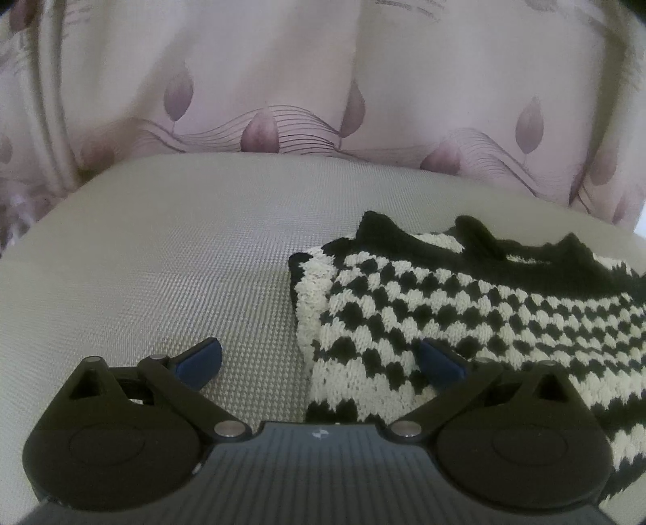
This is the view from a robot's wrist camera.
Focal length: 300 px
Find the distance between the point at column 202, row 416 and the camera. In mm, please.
About 64mm

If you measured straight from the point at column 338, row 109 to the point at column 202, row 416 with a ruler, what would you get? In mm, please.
About 376mm

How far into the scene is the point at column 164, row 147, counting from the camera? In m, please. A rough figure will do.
About 0.40m

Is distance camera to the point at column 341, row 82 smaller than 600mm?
Yes

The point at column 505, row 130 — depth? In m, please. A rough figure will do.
About 0.35m

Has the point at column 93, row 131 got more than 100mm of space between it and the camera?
Yes

